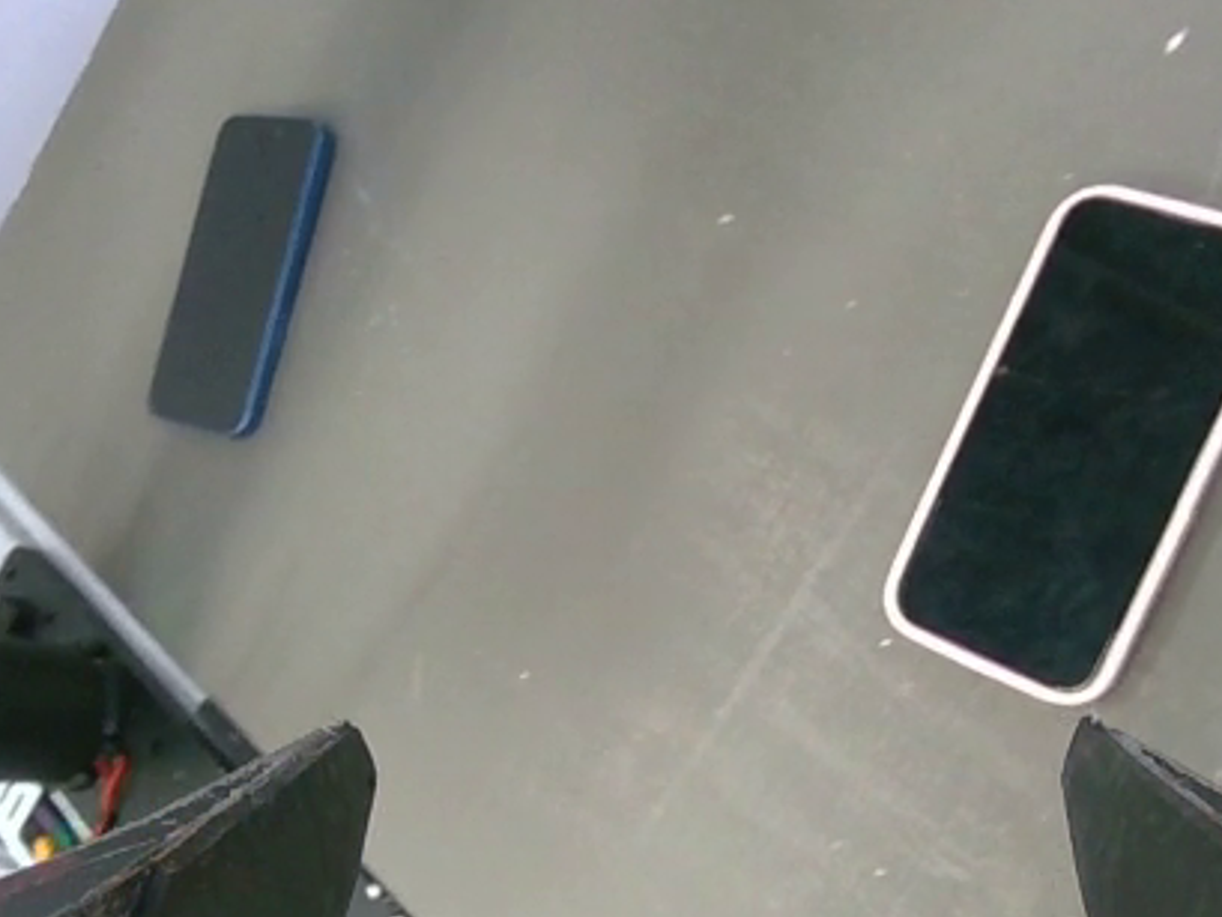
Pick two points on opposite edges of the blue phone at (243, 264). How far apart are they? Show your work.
Physical size: about 14.6 cm
Edges: (199, 429), (284, 117)
Size in pixels = sqrt((284 - 199)^2 + (429 - 117)^2) = 323 px
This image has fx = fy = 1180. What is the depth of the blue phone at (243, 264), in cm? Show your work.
Distance = focal length * physical size / size in pixels = 1180 * 14.6 / 323 = 53.3 cm
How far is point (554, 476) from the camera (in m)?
0.45
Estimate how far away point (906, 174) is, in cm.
40.1
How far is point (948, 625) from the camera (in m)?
0.36
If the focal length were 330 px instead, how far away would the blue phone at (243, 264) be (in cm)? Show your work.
Distance = focal length * physical size / size in pixels = 330 * 14.6 / 323 = 14.9 cm
